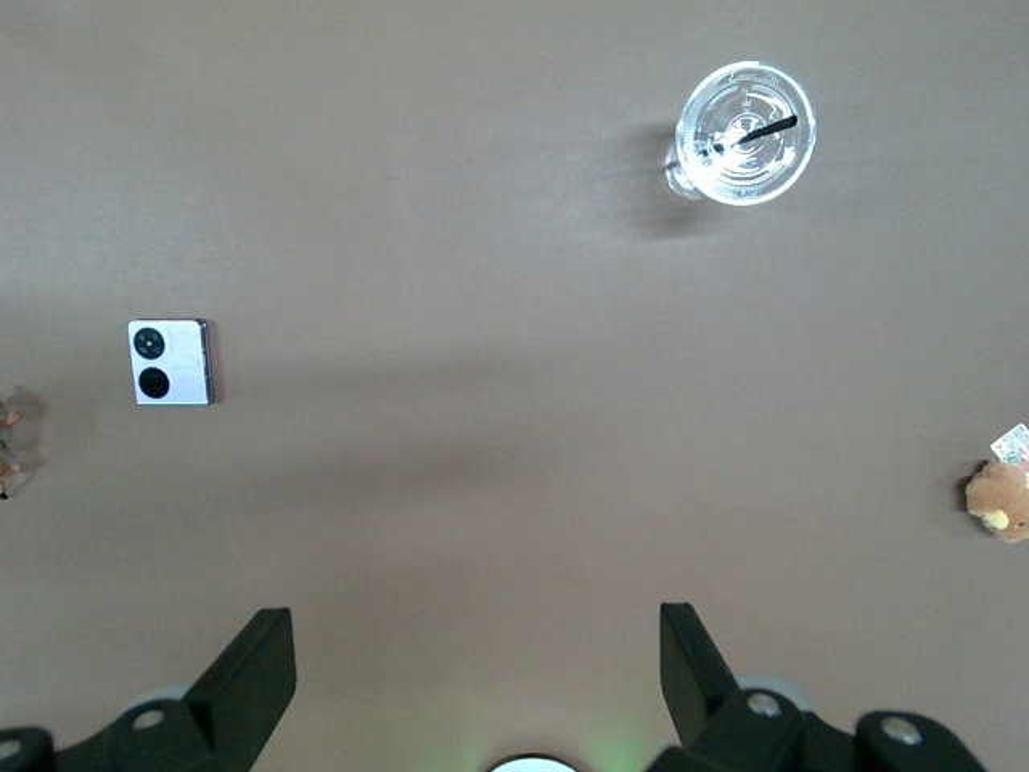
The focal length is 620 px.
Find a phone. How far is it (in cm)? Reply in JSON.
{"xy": [169, 349], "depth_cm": 60.8}
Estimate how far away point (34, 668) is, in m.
0.703
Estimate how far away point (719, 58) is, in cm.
55.6
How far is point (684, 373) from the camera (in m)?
0.612
